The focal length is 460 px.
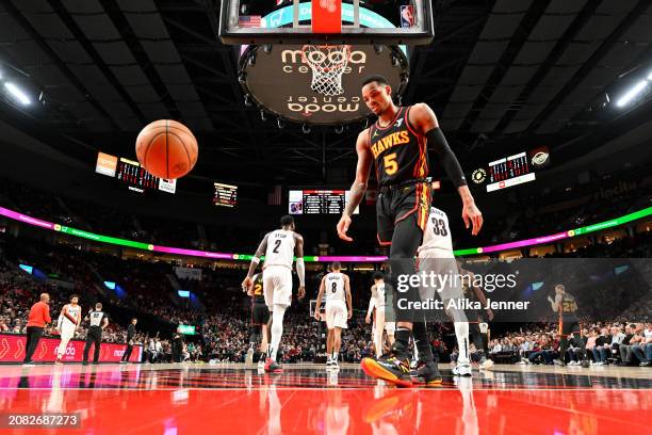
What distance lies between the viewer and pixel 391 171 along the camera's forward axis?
11.4 feet

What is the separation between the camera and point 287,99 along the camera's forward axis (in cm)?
955

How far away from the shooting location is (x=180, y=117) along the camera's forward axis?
17891 millimetres

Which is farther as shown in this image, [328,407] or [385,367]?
[385,367]

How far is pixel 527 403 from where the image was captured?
2145 millimetres

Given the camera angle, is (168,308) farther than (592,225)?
Yes

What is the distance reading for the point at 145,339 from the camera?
63.2ft

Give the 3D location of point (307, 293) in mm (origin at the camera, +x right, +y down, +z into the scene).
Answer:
(-1234, 5041, 30312)

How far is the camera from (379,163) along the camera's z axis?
3.62 m

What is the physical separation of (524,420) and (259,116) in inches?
676

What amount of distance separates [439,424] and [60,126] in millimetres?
21441

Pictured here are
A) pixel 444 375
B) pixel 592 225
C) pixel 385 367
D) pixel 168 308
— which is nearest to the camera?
pixel 385 367

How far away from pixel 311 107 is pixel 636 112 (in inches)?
576

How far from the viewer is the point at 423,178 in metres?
3.45

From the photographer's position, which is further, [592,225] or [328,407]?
[592,225]

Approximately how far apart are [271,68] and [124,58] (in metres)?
6.87

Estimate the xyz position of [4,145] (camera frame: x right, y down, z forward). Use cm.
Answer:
(-1432, -321, 2042)

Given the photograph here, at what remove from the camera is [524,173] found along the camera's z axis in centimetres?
2048

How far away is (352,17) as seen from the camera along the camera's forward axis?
5.77 meters

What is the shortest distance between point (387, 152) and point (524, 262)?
24.4m

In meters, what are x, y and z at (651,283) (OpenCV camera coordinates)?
(12.81, 2.58, 18.03)

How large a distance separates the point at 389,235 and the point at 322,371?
4.72 m

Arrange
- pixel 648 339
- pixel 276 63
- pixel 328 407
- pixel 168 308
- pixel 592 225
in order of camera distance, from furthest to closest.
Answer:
pixel 168 308, pixel 592 225, pixel 648 339, pixel 276 63, pixel 328 407
